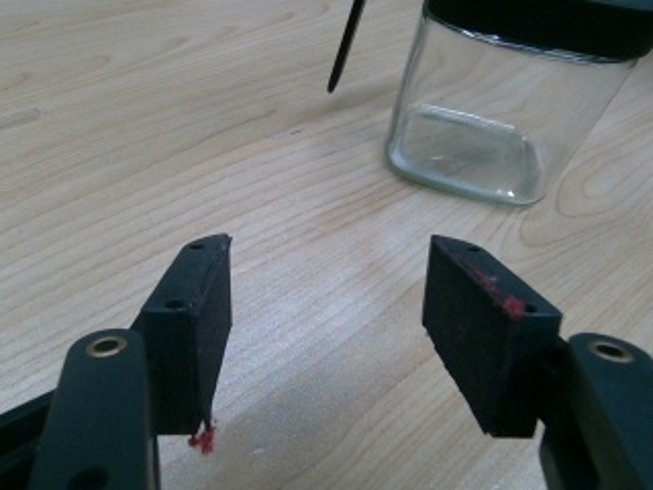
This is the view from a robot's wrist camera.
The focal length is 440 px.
Using depth, how far is the spot at 268,221 from the spot at 239,139, in metres?
0.054 meters.
Camera distance of the jar at pixel 507,113, in metres?
0.166 meters.
For this image, determine the depth of the spot at 505,129. (Unit: metres)
0.171 meters.
